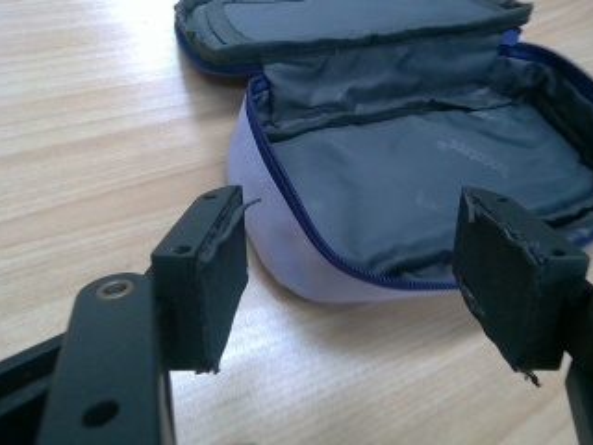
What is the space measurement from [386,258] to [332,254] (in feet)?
0.14

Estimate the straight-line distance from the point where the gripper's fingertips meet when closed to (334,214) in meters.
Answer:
0.07

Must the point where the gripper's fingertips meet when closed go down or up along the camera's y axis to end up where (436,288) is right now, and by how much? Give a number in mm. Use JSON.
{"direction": "down", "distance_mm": 29}

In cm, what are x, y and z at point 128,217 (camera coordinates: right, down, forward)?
(-7.5, -0.2, 18.7)

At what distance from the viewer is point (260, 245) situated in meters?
0.17

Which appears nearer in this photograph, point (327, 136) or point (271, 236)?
point (271, 236)

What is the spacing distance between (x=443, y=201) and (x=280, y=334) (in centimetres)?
10.8

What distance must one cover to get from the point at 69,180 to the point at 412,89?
0.19m

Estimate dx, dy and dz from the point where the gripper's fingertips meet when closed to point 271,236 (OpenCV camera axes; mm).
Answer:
(-22, 10, 55)

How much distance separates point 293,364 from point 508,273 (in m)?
0.10

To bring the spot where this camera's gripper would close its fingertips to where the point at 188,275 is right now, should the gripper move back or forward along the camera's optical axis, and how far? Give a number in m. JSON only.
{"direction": "back", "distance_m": 0.029}

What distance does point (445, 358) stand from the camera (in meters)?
0.17

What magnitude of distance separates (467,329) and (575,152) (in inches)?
5.61

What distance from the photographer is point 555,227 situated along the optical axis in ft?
0.65

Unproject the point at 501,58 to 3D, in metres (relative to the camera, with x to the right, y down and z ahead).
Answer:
(0.130, -0.104, 0.246)

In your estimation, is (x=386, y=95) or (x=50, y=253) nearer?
(x=50, y=253)

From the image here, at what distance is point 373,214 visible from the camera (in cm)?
18.6

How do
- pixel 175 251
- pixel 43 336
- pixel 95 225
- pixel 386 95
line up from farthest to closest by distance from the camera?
pixel 386 95
pixel 95 225
pixel 43 336
pixel 175 251

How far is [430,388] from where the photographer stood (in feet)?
0.54

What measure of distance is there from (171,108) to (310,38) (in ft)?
0.28

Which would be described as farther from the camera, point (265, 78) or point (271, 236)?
point (265, 78)

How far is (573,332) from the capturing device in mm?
73

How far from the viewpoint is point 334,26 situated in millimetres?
225

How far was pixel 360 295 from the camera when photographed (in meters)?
0.15

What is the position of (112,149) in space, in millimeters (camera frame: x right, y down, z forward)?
(-90, -36, 205)

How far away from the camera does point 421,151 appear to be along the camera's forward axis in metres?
0.22

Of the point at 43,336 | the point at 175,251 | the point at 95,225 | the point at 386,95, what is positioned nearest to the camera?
the point at 175,251
